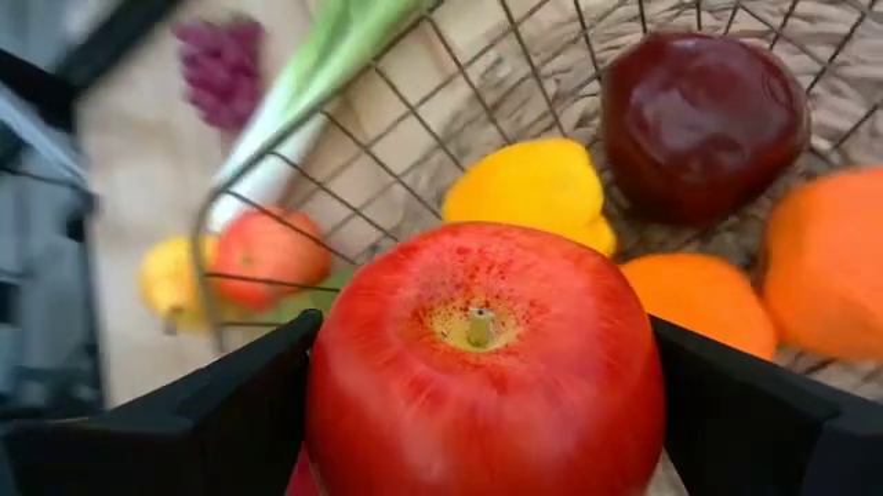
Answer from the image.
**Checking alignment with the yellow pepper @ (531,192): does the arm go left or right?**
right

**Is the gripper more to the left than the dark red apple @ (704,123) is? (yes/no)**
yes

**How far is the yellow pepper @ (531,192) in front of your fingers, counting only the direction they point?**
9.7 cm

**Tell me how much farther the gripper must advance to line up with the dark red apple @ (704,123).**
8.7 cm

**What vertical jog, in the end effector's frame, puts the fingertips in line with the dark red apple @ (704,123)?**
up: 4.1 cm

